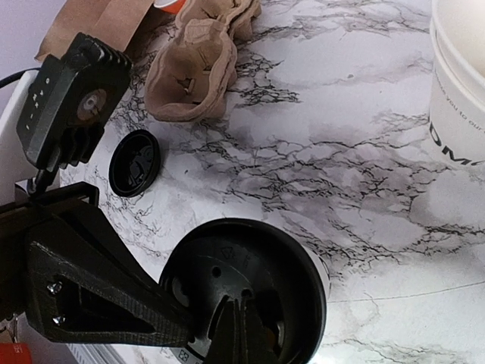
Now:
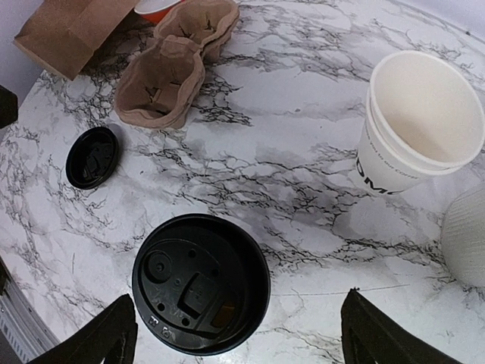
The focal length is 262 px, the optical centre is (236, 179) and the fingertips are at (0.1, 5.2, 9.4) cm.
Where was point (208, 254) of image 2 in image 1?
[235, 271]
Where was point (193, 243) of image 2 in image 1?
[215, 258]
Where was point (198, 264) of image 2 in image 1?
[225, 284]
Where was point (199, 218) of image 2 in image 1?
[227, 223]
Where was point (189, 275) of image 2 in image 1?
[218, 299]
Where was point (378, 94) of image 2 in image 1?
[446, 27]
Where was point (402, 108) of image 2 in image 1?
[479, 52]
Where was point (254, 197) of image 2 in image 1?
[313, 185]
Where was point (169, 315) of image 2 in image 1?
[200, 347]
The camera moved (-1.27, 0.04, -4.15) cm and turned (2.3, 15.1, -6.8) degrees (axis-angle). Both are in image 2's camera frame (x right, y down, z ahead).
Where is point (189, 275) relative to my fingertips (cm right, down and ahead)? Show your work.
Same point in image 1: (218, 299)
Lens distortion: small
Corrected for the turn = (218, 299) rotated by (-2.3, -15.1, 6.8) degrees = (128, 313)
Parallax in x = 128 - 189 = -61 px
Pixels from centre = 128 - 236 = -108 px
Depth = (focal length * move right - pixels from centre * move ahead) / parallax = (262 * (-1.27) - (-108) * (-4.15)) / (-61) = (-332.74 - 448.2) / (-61) = -780.94 / (-61) = 12.8 cm
Right of the camera ~ -2.4 cm
Down from the camera ~ 5.0 cm
Offset = (right, down, depth) - fingertips = (-2.4, 5.0, 12.8) - (0.1, 5.2, 9.4) = (-2.5, -0.2, 3.4) cm
Between the fingers? no
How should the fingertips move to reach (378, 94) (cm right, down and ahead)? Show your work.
Same point in image 1: (446, 27)
Lens distortion: too large to triangulate
Estimated depth ~ 15.3 cm
Right of the camera ~ 9.7 cm
Down from the camera ~ -5.8 cm
Offset = (right, down, depth) - fingertips = (9.7, -5.8, 15.3) - (0.1, 5.2, 9.4) = (9.6, -11.0, 5.9) cm
Between the fingers? no
